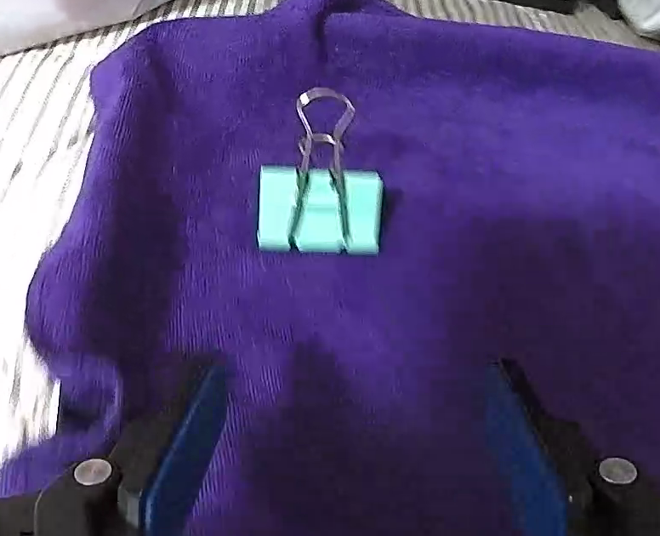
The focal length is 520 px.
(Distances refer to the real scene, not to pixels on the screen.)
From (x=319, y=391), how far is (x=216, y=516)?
5.0cm

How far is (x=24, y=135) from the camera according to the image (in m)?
0.211

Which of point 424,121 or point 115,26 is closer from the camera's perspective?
point 424,121

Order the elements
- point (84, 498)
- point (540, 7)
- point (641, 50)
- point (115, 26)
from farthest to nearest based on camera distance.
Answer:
point (540, 7) > point (115, 26) > point (641, 50) > point (84, 498)

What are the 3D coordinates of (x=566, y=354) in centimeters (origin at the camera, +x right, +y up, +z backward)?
(8.4, -3.2, -17.0)

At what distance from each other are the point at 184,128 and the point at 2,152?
0.098 meters

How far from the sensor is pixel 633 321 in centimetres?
17.7

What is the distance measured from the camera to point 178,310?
169 millimetres

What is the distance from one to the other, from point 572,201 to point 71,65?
0.252m

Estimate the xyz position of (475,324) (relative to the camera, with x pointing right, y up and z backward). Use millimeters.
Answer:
(50, -20, -174)

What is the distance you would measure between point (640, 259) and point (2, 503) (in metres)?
0.226

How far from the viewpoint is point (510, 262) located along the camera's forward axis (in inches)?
7.32

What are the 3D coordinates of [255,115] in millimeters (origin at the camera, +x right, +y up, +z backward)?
(-30, 61, -203)

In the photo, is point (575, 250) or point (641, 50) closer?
point (575, 250)

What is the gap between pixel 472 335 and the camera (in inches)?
6.77

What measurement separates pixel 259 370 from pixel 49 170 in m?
0.131

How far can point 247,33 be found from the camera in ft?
0.632

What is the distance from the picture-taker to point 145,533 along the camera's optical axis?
7.0 centimetres

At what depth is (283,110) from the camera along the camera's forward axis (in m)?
0.206

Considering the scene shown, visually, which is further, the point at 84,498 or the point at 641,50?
the point at 641,50

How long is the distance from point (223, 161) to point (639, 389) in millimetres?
181

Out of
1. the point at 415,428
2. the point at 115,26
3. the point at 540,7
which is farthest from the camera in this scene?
the point at 540,7

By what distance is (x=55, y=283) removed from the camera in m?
0.138
